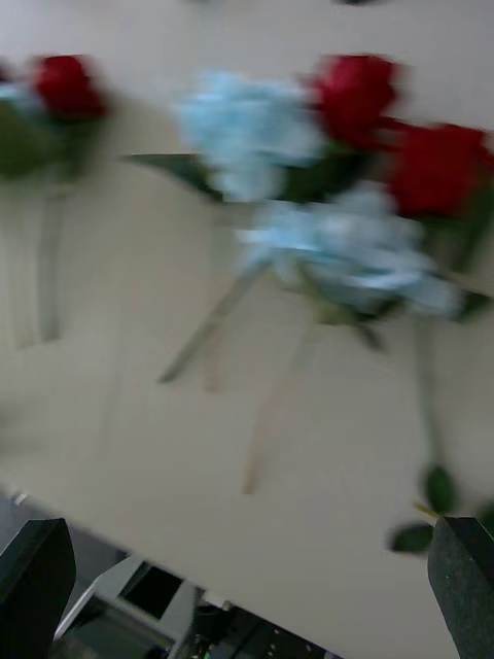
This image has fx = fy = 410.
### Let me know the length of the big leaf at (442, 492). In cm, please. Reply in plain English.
Tip to tip, the big leaf at (442, 492) measures about 4 cm.

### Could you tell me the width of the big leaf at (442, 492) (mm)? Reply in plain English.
The real width of the big leaf at (442, 492) is roughly 24 mm.

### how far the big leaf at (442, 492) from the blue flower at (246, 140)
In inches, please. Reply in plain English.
The vector from the big leaf at (442, 492) to the blue flower at (246, 140) has a length of 13 in.

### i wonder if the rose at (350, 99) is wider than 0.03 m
Yes

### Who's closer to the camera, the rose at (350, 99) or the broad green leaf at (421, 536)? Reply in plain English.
Between the broad green leaf at (421, 536) and the rose at (350, 99), the nearer to the camera turns out to be the rose.

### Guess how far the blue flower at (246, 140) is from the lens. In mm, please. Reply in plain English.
Along the camera's viewing axis, the blue flower at (246, 140) is 276 mm out.

